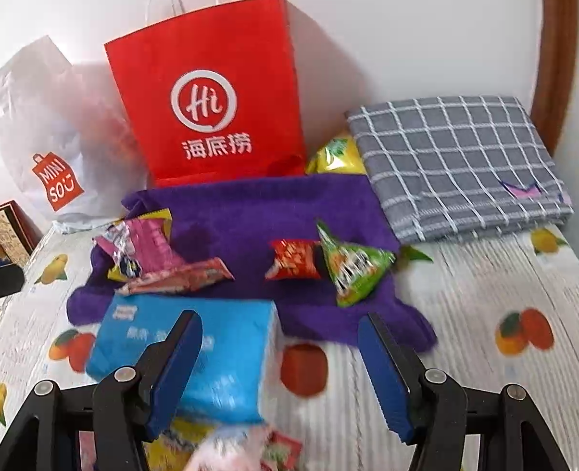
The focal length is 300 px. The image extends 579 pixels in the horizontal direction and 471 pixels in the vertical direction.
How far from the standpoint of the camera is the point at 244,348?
19.0 centimetres

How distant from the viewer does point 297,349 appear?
247 millimetres

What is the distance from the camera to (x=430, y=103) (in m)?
0.388

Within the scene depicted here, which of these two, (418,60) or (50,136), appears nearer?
(50,136)

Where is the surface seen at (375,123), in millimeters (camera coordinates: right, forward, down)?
(124, 392, -160)

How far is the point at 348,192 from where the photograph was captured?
1.210 ft

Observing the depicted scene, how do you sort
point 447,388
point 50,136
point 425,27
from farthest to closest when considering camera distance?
1. point 425,27
2. point 50,136
3. point 447,388

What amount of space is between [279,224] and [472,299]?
24.3 cm

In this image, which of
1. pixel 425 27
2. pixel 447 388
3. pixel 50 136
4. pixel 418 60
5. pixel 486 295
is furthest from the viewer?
pixel 418 60

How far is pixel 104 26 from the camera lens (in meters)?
0.312

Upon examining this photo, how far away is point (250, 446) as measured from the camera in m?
0.153

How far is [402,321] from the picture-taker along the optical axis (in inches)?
8.78

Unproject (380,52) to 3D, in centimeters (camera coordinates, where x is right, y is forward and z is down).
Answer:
(13.8, 36.9, -27.4)

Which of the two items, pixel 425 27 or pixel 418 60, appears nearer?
pixel 425 27

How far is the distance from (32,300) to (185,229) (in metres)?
0.278

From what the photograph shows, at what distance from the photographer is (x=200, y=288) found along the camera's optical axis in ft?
0.981

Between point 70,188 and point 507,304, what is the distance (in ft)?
1.940

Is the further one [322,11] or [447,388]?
[322,11]

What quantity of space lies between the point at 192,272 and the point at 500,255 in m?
0.352

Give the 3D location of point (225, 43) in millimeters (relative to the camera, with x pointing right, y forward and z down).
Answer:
(-70, 276, -216)

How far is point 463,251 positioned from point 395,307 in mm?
148

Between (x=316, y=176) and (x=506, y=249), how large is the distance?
26.8 centimetres

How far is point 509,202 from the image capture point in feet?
1.013
